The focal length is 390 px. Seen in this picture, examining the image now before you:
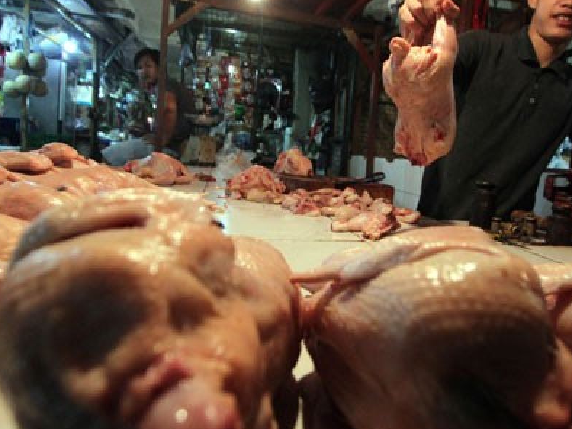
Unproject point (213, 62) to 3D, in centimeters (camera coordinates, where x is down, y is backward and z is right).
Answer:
(-323, -842, -152)

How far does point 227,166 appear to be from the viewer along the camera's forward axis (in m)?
6.26

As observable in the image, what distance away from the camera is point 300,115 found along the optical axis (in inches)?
458

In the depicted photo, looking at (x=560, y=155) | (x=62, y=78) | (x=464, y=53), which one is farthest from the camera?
(x=62, y=78)

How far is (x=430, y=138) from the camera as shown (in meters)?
2.21

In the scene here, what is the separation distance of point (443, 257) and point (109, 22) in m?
12.9

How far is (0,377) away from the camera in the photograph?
0.53m

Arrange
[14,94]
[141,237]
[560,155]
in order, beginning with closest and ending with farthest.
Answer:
[141,237]
[560,155]
[14,94]

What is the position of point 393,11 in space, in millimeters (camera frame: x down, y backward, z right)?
(-2769, -5103, 1471)

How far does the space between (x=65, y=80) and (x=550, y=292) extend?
46.1 feet

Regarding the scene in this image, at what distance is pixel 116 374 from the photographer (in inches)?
19.4

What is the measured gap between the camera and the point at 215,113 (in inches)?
338

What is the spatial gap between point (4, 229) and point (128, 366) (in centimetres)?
99

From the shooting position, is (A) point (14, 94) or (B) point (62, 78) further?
(B) point (62, 78)

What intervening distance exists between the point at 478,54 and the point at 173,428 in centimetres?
393

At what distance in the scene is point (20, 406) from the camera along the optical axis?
522mm

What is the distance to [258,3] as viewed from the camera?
6591mm

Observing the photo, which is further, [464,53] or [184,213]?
[464,53]

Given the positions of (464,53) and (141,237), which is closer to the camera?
(141,237)

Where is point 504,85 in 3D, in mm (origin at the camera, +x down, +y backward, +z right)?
(-1202, -3414, 2027)

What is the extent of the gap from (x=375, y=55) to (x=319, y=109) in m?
2.58

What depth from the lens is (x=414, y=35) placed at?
223 cm

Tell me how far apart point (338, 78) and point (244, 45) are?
3.69 meters
